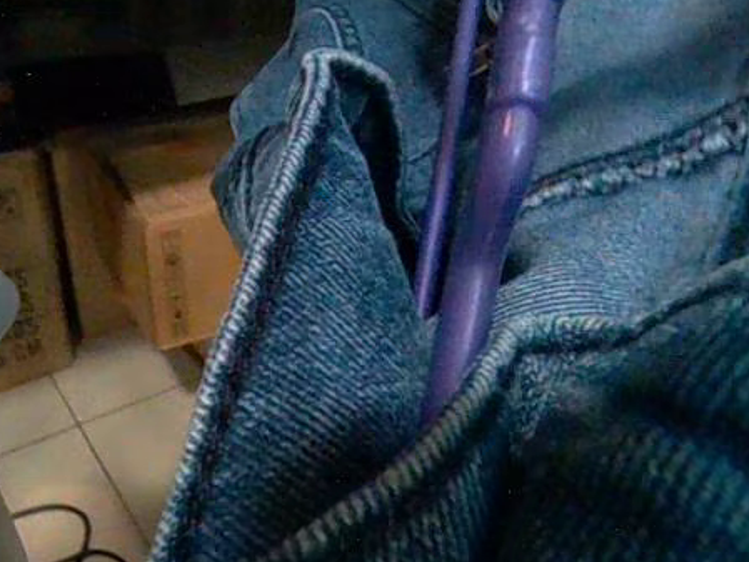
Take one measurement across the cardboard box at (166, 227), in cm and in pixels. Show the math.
Physical size ≈ 26.3 cm
Opposite edges: (160, 136), (175, 346)
Size in the image = sqrt((175 - 160)^2 + (346 - 136)^2) = 211 px
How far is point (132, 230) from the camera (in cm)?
77.9
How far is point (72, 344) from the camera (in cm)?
105.6
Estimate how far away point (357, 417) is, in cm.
7.3
